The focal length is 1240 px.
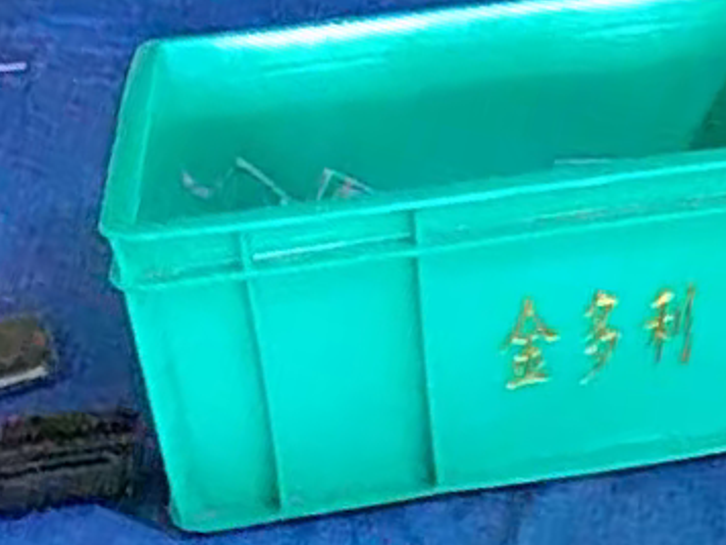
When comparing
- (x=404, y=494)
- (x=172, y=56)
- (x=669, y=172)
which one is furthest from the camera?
(x=172, y=56)

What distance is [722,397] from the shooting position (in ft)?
1.775

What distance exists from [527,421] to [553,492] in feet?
0.116

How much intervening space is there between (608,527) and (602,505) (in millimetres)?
10

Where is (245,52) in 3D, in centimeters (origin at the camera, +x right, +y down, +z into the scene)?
(-7.0, -13.2, 76.4)

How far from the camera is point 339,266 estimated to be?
0.496m

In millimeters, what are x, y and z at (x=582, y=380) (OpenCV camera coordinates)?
(95, 47, 532)

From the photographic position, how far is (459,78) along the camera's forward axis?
755 mm

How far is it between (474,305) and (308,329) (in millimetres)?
68

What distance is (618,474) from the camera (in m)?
0.543

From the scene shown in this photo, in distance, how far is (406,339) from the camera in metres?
0.515

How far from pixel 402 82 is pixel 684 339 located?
296 millimetres

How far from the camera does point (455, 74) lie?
755 millimetres

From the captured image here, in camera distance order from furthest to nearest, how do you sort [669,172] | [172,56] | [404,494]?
[172,56], [404,494], [669,172]

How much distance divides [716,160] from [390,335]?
0.149 m

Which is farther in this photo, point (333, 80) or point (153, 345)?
point (333, 80)

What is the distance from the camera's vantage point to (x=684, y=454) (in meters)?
0.549

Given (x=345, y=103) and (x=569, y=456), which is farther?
(x=345, y=103)

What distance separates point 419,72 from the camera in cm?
76.2

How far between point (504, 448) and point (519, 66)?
0.298 metres

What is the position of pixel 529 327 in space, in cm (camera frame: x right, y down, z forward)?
(7.0, 2.3, 51.8)

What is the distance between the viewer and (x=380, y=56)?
76.8 cm
